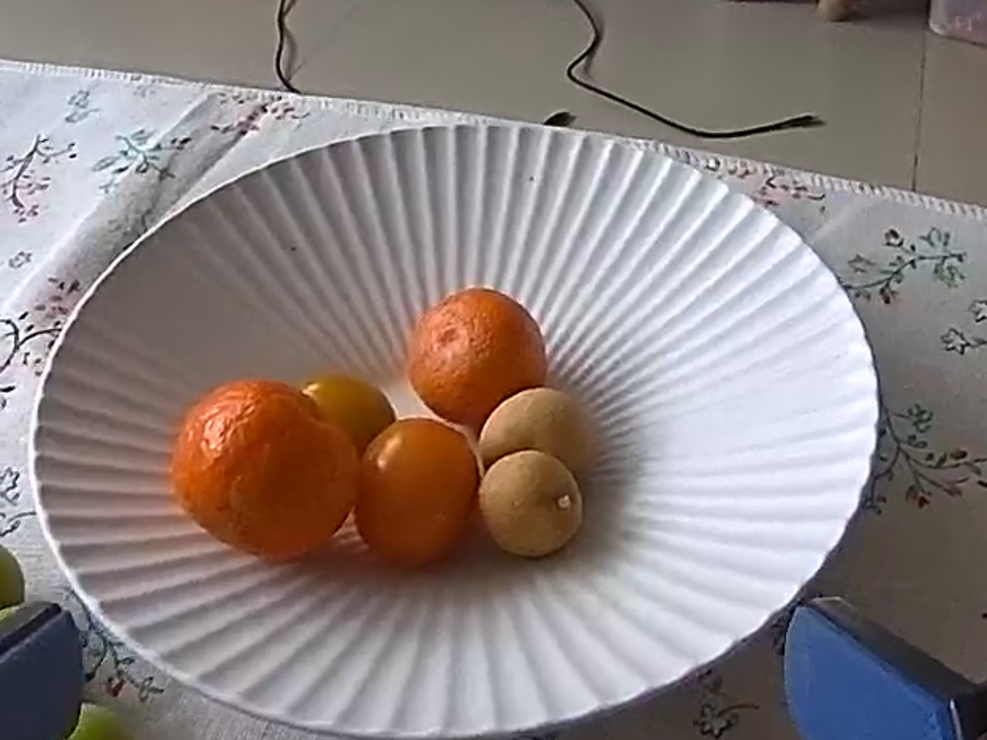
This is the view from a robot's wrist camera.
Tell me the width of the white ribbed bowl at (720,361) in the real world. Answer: ~20.5 cm
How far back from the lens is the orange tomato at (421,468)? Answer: ~27.6 cm
